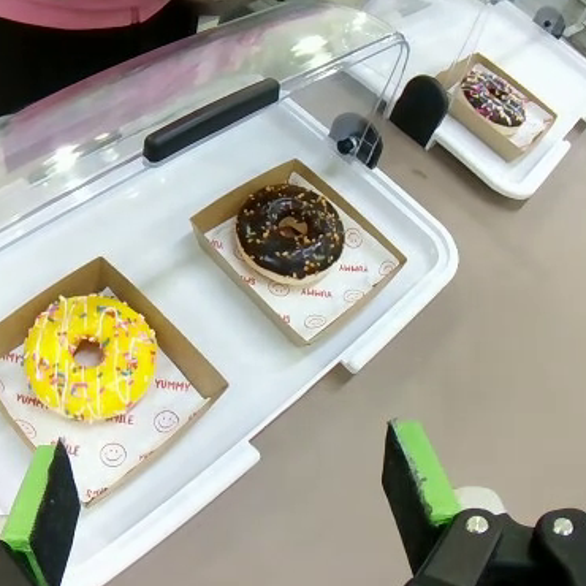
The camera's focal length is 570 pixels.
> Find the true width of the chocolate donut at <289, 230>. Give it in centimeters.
9.2 cm.
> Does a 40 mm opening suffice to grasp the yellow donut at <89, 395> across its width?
Nope.
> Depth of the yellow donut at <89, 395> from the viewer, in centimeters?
37.4 cm.
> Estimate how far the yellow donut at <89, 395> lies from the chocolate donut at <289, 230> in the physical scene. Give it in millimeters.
216 mm.
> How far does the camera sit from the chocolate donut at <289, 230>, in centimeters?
47.9 cm.
